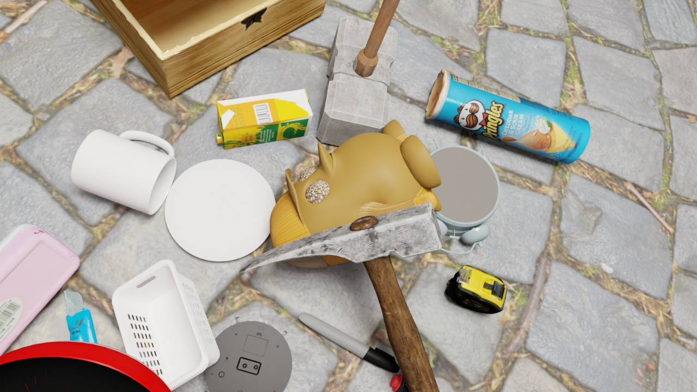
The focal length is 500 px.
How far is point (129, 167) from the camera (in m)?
0.566
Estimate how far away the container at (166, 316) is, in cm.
53.5
